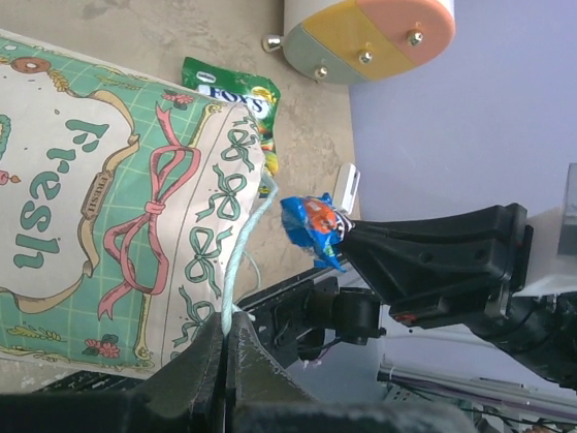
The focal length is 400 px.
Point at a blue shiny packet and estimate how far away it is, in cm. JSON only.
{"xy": [314, 226], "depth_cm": 26.1}
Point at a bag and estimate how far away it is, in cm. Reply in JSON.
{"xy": [87, 188], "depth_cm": 14.1}
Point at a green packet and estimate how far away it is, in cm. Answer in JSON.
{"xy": [233, 87], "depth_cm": 50.0}
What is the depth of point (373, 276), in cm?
31.3
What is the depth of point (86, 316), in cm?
14.1
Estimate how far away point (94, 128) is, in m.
0.15
